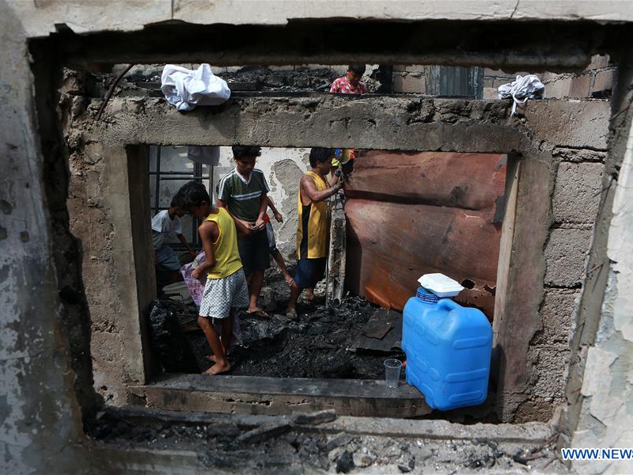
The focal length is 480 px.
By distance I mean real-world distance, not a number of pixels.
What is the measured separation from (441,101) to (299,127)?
0.94 meters

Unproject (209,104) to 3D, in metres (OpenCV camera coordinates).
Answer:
(-0.69, -0.86, 3.12)

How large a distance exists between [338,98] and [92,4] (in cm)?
166

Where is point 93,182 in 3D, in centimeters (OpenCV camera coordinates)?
(-155, -38, 339)

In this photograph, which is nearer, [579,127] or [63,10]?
[63,10]

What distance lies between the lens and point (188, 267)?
4430mm

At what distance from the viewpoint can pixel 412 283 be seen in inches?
201

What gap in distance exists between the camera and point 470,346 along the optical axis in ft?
10.6

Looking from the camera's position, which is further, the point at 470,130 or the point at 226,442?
the point at 470,130

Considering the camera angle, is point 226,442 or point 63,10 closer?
point 63,10

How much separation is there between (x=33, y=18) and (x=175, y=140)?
1500mm

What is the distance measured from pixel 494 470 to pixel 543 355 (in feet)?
4.77

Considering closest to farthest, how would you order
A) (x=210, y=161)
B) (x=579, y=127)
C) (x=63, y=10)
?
(x=63, y=10) → (x=579, y=127) → (x=210, y=161)

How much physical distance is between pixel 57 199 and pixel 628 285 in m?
2.28

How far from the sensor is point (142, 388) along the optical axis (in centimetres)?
366

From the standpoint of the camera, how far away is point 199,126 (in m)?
3.19

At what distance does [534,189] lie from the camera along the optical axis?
304 centimetres

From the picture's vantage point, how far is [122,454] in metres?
2.24

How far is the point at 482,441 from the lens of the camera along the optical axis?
237 centimetres

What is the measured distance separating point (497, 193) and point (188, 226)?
517cm

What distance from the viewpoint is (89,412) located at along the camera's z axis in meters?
2.34

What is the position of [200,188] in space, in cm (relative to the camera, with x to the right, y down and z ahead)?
(-101, -42, 419)

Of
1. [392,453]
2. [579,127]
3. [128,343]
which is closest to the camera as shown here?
[392,453]
